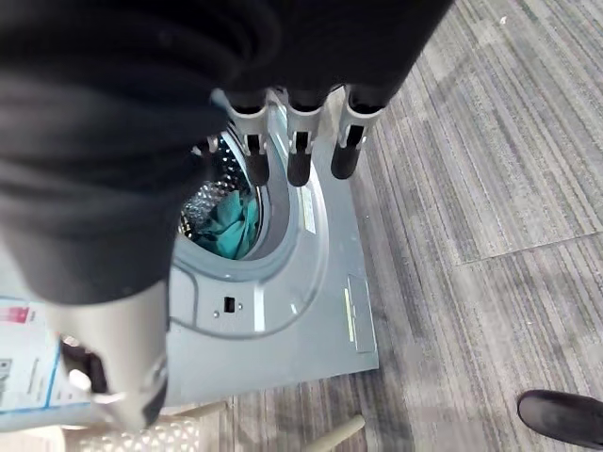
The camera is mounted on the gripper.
Between point (x=510, y=389) and point (x=525, y=64), which is at greater depth?
point (x=525, y=64)

Measure the straight-line distance from point (x=323, y=72) to point (x=510, y=389). [millimeters] Roughly is fine. Number only.
574

Point (x=348, y=140) — depth in millimeters? Roughly is fine. Number only.
140

What distance separates point (x=549, y=168) from the camera in millimeters? Roughly is fine. Number only.
499

Depth reading at point (x=547, y=83) in millimeters? Roughly is fine. Number only.
534

Looking at this photo, what's the depth of point (x=323, y=72) in millimeters? Roughly is fine. Number only.
72

Could you tell me how far apart point (x=348, y=140) and point (x=525, y=64) really are in millimeters? Roughly is fine. Number only.
663

